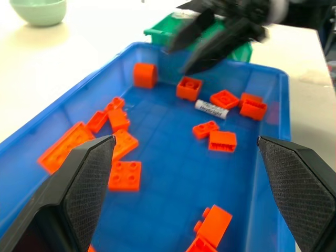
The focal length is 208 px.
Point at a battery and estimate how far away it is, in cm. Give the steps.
Position in the image: (211, 110)
Opposite edges: (195, 103), (226, 115)
Apparent size = √((226 − 195)² + (115 − 103)²) = 33 px
Physical size ≈ 4.5 cm
Depth = focal length × physical size / apparent size = 208 × 4.5 / 33 = 28.4 cm
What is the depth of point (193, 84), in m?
0.30
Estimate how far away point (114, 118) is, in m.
0.26
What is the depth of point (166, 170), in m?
0.22
